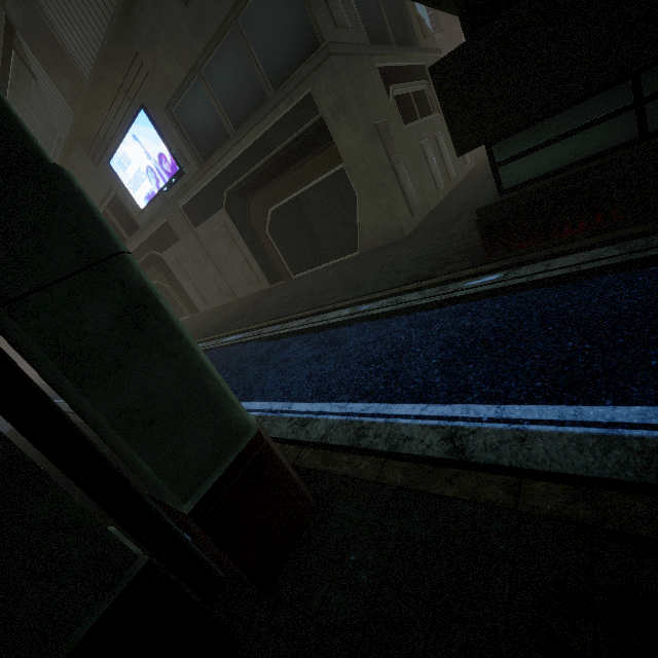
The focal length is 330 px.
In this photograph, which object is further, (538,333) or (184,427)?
(538,333)

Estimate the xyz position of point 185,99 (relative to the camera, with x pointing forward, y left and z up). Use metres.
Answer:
(13.83, 6.03, 9.66)

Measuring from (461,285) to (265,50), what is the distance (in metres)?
10.9

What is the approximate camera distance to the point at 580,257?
5.05 meters

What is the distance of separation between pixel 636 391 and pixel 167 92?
705 inches

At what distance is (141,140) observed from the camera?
628 inches

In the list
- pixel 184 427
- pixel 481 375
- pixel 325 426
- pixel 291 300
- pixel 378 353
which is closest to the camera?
pixel 184 427

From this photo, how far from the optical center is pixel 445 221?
11062 millimetres

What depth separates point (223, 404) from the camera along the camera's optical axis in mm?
2764

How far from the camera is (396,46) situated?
13.5 metres

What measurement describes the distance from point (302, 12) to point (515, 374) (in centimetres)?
1225

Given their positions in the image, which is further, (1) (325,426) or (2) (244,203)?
(2) (244,203)

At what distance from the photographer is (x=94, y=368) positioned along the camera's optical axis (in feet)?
7.02

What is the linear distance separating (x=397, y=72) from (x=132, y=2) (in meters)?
10.4

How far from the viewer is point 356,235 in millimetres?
13102

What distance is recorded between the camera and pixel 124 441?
2.21m

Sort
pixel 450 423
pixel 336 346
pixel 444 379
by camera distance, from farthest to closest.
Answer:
pixel 336 346 > pixel 444 379 > pixel 450 423

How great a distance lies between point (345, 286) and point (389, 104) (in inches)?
306

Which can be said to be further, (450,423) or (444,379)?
(444,379)

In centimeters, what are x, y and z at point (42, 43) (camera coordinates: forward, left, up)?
(1609, 1401, 1396)

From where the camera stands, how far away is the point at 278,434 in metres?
4.92

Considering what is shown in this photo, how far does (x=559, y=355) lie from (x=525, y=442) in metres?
1.24

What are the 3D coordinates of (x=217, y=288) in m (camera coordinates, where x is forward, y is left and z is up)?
(19.78, 6.71, 2.44)
